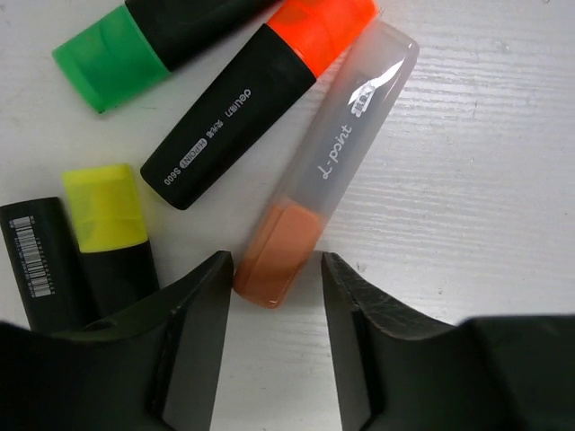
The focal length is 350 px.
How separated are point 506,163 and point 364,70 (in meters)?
0.07

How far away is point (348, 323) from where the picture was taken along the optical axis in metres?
0.09

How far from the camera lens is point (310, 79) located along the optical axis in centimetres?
12.6

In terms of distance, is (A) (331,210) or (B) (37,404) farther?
(A) (331,210)

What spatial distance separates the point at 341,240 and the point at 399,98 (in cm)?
6.2

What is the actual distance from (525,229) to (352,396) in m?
0.12

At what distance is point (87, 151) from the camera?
5.62 inches

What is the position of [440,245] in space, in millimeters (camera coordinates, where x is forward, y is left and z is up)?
(152, -65, -11)

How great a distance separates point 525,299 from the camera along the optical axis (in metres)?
0.16

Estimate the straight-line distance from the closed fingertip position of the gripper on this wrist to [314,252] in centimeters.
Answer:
1.6

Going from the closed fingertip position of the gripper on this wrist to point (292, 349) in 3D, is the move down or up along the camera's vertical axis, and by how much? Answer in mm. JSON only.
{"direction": "down", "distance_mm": 43}

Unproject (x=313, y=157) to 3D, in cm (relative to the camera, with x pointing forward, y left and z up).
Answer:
(13.8, -0.9, 2.5)

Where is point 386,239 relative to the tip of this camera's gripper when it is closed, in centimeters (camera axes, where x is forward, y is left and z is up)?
(0.1, -4.7, 0.8)

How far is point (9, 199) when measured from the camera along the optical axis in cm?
14.6

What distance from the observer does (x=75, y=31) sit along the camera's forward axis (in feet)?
0.44

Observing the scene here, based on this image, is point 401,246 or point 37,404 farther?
point 401,246

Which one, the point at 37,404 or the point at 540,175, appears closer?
the point at 37,404

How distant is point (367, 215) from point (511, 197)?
0.06m

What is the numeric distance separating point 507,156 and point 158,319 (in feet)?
0.48

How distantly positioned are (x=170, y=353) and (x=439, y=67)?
5.44 inches

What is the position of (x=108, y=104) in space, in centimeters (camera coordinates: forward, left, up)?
(13.2, 6.9, 4.4)

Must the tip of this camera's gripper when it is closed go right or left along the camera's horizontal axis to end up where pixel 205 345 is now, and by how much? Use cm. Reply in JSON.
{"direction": "left", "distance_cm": 2.0}

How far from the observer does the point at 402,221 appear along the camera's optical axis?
0.490 feet

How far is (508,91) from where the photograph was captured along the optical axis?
14.0 cm

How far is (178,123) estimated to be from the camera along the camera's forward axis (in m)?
0.13
